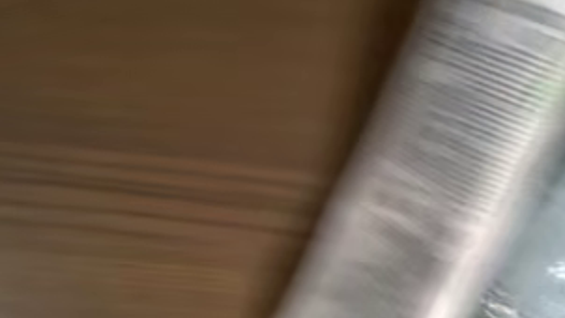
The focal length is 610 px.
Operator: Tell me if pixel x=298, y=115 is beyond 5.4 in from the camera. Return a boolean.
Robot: True
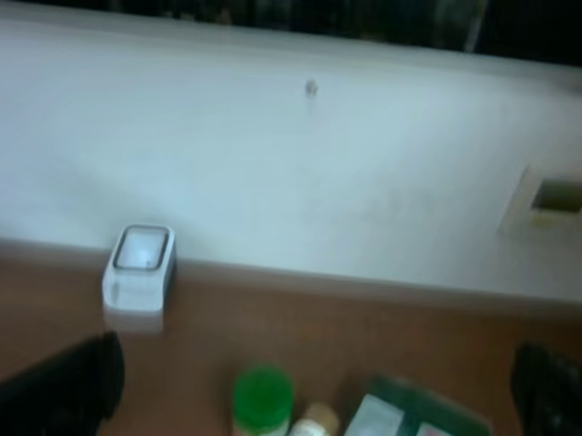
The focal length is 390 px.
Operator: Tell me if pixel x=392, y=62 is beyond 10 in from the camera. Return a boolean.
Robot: True
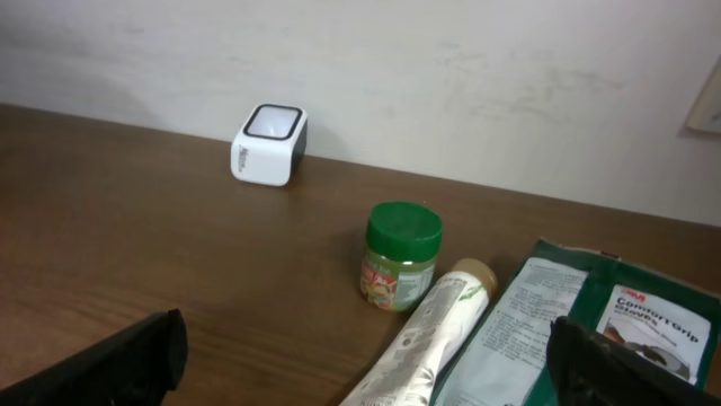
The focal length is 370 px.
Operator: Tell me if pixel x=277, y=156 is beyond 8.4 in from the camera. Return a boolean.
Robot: True
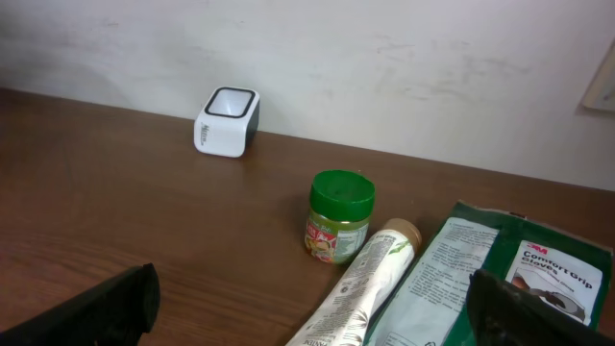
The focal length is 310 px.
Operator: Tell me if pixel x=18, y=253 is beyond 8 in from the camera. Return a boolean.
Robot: True
